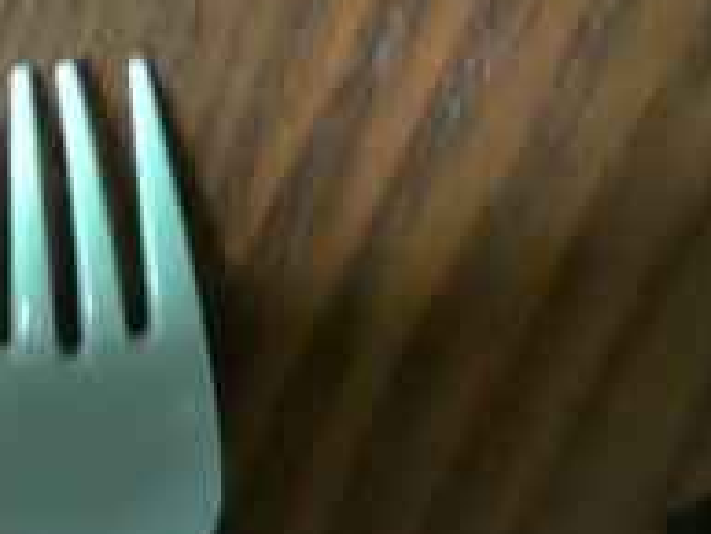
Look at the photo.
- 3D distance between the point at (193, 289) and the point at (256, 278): 8 mm
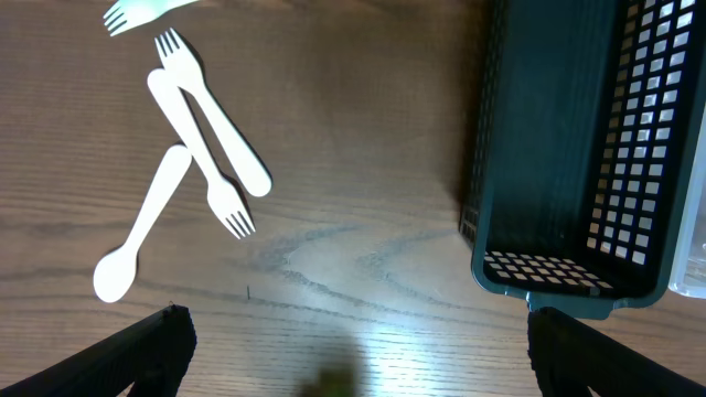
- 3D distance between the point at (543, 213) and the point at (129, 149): 366 mm
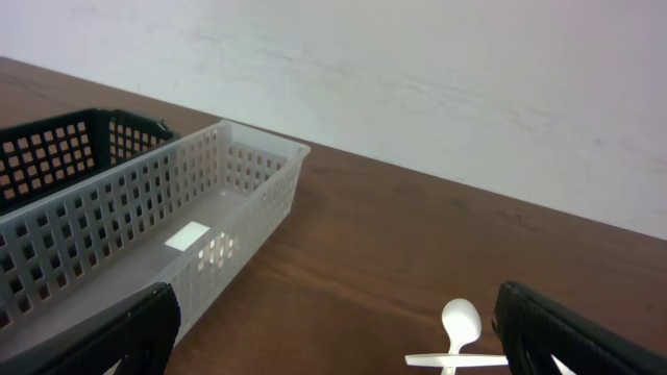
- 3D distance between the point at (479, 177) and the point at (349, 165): 228 mm
